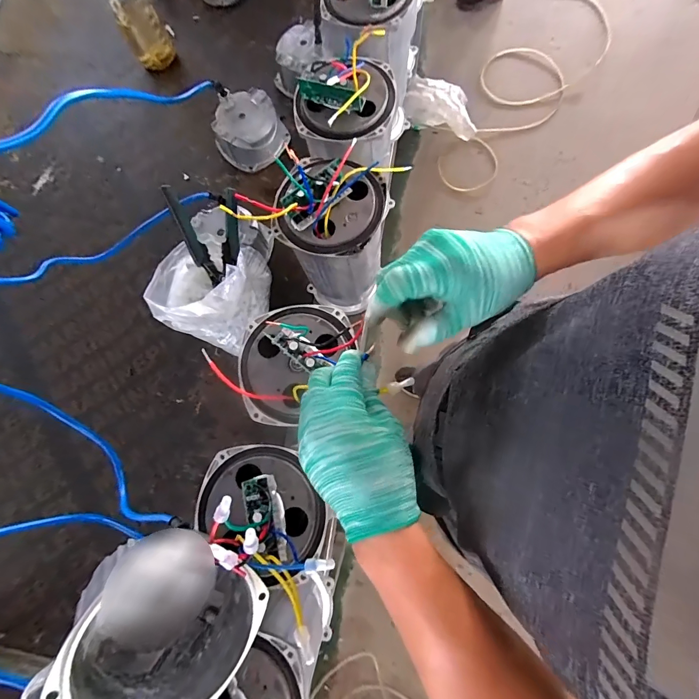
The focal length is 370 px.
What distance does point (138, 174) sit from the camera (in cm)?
75.3

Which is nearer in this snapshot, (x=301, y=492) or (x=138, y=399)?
(x=301, y=492)

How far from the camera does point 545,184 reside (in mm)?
1659

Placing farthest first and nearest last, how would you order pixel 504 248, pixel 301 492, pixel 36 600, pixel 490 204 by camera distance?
pixel 490 204
pixel 36 600
pixel 301 492
pixel 504 248

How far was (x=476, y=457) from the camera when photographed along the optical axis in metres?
0.309

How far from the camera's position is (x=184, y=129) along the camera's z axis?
80.5 centimetres

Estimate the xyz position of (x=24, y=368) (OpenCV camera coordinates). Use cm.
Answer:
(-60.1, 3.6, 67.6)

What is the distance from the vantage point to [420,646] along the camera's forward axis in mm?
260

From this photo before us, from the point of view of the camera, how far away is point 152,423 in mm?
631

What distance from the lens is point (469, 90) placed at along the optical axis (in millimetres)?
1719

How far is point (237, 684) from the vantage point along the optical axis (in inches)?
13.03

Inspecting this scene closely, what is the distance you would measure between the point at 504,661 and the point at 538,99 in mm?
2181

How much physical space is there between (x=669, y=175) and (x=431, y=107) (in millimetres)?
1511

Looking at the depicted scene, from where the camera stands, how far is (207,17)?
0.883 m

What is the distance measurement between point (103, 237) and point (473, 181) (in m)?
1.498

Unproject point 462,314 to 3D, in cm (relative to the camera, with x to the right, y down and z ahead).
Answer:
(9.2, -2.9, 29.9)

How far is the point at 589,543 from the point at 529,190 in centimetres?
179.6

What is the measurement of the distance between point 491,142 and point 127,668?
2.027 m

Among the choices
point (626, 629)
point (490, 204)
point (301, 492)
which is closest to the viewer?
point (626, 629)

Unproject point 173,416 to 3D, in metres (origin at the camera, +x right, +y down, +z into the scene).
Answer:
(-0.307, 0.116, 0.636)

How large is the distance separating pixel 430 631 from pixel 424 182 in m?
1.687

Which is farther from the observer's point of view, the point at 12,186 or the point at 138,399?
the point at 12,186

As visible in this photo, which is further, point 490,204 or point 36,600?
point 490,204
